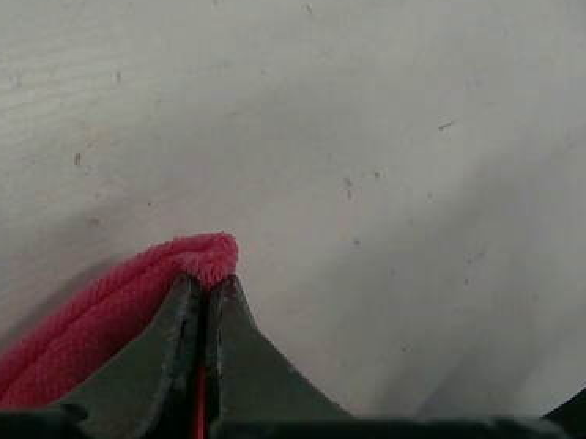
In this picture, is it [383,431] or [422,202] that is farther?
[422,202]

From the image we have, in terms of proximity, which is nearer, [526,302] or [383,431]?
[383,431]

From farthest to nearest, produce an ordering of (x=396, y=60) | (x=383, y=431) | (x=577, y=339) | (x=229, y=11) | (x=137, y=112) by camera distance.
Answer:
1. (x=577, y=339)
2. (x=396, y=60)
3. (x=229, y=11)
4. (x=137, y=112)
5. (x=383, y=431)

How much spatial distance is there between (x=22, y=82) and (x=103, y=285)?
58mm

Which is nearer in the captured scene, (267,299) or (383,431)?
(383,431)

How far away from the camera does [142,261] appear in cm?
15.4

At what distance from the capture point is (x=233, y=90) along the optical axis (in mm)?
196

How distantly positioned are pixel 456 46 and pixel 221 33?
4.75 inches

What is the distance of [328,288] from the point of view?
0.720 ft

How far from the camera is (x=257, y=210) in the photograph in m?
0.20

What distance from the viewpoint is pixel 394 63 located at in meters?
0.24

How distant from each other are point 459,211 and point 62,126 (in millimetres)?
170

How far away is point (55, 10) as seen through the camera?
0.16 meters

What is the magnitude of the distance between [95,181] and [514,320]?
8.06 inches

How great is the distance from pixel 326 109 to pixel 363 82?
0.86 inches

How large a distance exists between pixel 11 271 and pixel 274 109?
9.8 cm

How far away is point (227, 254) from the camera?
0.508 feet

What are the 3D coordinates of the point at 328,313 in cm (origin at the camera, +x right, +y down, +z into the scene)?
(1.2, 3.3, 21.9)

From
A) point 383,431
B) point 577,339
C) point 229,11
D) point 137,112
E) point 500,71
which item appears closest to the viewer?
point 383,431

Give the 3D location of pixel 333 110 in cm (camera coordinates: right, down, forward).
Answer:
(1.4, -3.9, 22.2)

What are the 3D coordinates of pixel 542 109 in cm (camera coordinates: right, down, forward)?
(12.3, -5.5, 30.8)

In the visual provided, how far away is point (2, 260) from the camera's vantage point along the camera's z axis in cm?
15.1

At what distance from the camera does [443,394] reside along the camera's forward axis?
0.26m
